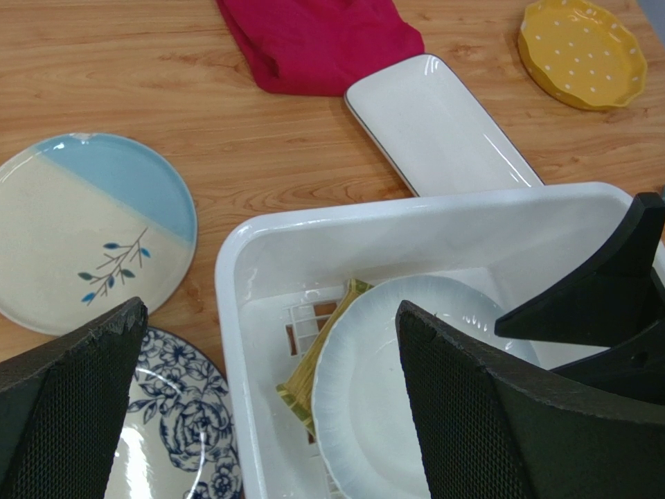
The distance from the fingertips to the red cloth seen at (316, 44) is 44.6 centimetres.
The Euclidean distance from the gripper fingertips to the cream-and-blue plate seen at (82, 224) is 34.2 centimetres.
